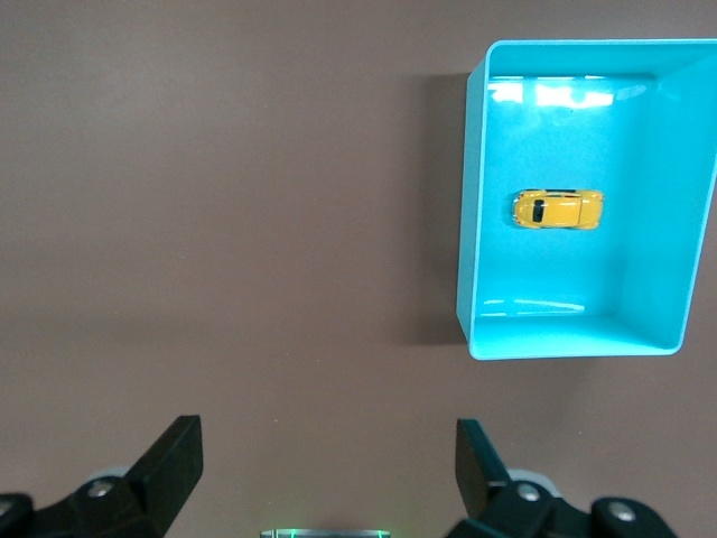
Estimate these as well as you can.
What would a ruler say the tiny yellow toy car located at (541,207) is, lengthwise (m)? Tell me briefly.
Roughly 0.100 m at its longest.
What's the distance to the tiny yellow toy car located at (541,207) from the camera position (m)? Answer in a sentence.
Its depth is about 0.498 m.
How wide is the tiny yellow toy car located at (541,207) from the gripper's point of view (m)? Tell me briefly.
The tiny yellow toy car located at (541,207): about 0.043 m.
